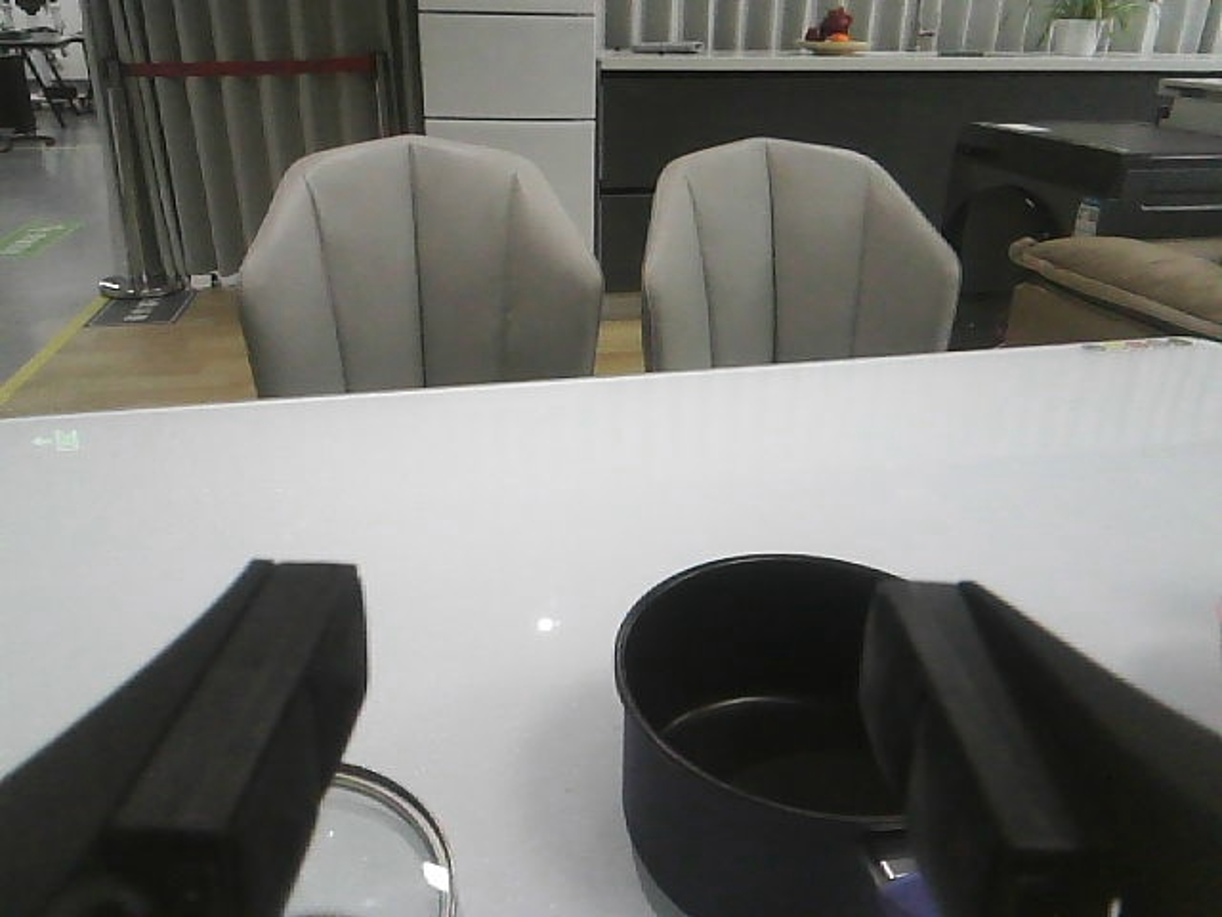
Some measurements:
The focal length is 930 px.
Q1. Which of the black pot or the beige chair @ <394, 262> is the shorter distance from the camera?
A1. black pot

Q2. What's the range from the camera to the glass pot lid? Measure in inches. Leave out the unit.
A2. 16.1

